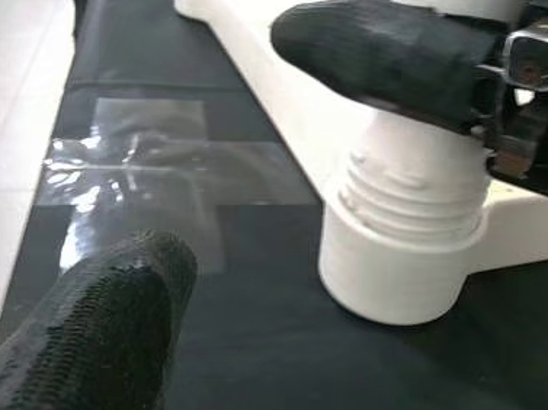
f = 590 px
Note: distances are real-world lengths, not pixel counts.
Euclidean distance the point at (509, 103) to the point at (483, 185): 5.6 cm
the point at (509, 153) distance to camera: 14.2 cm
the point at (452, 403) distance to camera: 19.6 cm
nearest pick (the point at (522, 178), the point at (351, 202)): the point at (522, 178)
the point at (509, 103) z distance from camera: 14.0 cm
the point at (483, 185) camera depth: 19.2 cm
